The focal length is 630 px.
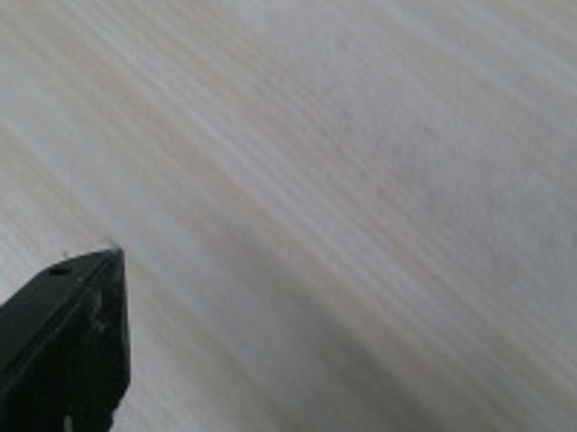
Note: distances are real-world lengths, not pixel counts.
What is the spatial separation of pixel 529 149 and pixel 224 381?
0.082 metres

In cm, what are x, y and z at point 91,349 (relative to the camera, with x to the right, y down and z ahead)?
(-2.6, 1.8, 8.4)

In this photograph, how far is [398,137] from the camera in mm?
139

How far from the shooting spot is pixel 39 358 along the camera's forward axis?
2.77 inches

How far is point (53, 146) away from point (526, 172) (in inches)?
4.20

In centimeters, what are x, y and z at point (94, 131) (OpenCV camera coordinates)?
(-4.5, -1.9, 14.8)

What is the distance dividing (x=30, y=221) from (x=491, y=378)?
106 mm

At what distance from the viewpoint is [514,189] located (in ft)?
0.438

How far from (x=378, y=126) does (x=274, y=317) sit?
0.157 feet

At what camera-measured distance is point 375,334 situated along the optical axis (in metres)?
0.130

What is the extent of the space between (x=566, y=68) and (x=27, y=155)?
0.124 meters

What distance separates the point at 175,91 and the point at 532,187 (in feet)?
0.271

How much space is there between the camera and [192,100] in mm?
147

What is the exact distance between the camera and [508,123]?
137 millimetres

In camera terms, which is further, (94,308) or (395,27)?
(395,27)

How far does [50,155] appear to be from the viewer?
0.485 feet

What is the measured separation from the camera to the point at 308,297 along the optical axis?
0.437 feet

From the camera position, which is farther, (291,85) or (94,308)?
(291,85)

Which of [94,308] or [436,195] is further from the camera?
[436,195]

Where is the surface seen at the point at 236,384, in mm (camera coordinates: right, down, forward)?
(-11, 35, 131)

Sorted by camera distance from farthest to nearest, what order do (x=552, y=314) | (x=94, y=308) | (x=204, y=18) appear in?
(x=204, y=18) → (x=552, y=314) → (x=94, y=308)

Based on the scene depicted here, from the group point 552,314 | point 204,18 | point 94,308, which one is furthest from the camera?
point 204,18

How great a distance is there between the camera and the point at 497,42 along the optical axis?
14.2cm
